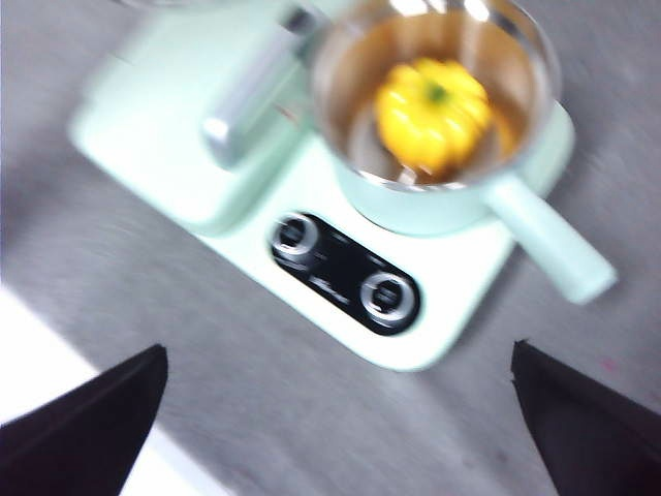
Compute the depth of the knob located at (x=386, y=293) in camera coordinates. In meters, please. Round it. 0.33 m
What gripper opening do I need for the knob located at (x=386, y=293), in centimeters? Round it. 4 cm
